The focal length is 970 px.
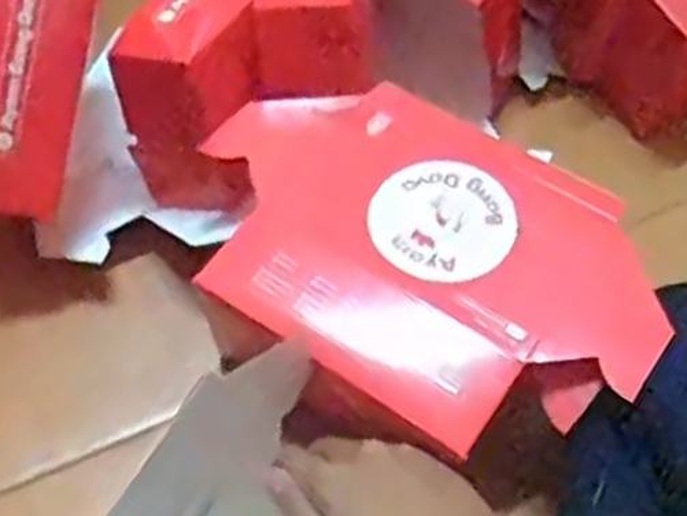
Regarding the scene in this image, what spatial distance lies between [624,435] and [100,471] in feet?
1.018

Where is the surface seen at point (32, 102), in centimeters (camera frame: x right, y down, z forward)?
(-18.6, -9.3, 58.7)

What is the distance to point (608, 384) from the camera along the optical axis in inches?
19.65

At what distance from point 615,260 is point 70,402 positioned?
0.345m

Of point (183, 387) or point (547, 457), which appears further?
point (183, 387)

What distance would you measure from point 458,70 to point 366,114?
0.395ft

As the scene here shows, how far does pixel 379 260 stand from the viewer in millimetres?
538

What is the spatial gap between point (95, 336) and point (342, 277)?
191mm

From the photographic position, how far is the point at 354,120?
59.5 centimetres

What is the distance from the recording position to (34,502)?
0.585 m

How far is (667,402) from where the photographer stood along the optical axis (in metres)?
0.494

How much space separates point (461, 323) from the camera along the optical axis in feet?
1.701

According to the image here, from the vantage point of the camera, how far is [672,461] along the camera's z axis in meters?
0.496

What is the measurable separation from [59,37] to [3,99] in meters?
0.052

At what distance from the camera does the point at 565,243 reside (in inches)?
21.45

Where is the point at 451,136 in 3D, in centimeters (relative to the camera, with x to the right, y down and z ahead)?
(6.6, -7.3, 58.4)

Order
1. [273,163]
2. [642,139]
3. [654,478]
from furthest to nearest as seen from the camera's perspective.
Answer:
1. [642,139]
2. [273,163]
3. [654,478]

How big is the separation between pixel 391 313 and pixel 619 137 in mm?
331

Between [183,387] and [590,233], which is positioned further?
[183,387]

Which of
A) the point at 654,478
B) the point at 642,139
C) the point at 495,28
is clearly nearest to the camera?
the point at 654,478

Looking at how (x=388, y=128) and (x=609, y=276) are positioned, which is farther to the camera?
(x=388, y=128)

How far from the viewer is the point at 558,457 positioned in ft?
1.704

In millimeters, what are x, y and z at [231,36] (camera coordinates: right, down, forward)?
(-66, -130, 572)
